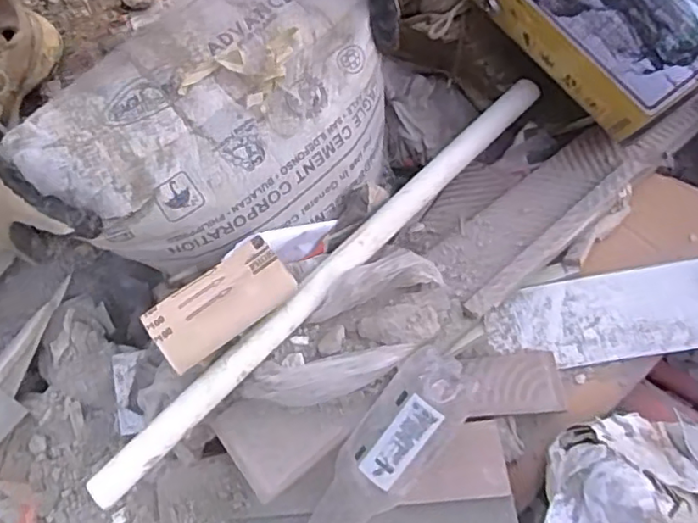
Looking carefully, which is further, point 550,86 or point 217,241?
point 550,86

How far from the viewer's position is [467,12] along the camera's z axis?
1.964 ft

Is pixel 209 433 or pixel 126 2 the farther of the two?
pixel 126 2

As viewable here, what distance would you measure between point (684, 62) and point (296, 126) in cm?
29.0

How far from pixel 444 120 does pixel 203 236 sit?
12.88 inches

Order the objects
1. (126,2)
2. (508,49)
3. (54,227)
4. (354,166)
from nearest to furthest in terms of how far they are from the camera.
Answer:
(54,227)
(354,166)
(508,49)
(126,2)

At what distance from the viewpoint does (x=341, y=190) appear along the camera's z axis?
53.5 centimetres

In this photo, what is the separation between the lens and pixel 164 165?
18.26 inches

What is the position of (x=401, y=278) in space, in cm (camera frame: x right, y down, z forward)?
(4.1, 1.2, 50.8)

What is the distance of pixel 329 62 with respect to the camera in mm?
505

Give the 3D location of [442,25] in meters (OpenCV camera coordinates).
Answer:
(0.091, -0.235, 0.596)

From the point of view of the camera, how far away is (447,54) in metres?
0.65

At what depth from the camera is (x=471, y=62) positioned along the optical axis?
62.6 cm

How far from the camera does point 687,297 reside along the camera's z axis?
21.95 inches

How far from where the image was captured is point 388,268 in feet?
1.68

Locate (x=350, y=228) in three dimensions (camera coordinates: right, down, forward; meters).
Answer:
(0.000, -0.032, 0.552)

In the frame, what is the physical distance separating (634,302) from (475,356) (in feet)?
0.47

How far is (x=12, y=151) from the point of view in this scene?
470 millimetres

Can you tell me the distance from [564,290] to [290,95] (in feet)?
0.96

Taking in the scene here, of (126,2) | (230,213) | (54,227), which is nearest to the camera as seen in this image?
(54,227)

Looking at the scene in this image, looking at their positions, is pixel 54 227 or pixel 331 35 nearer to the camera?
pixel 54 227

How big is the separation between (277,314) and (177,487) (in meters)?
0.18

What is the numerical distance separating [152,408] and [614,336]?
0.40 metres
